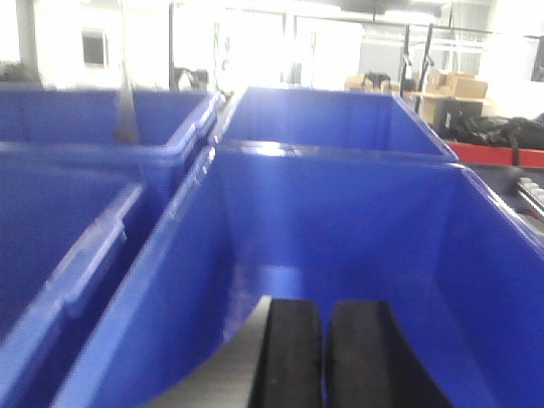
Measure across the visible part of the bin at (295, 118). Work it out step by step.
Actual span: about 34.3 cm
Edge pixels: (222, 113), (430, 128)
Span in pixels = sqrt((430 - 222)^2 + (128 - 113)^2) = 209 px
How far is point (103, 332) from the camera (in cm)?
29.6
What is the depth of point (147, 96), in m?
0.832
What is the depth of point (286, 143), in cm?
108.0
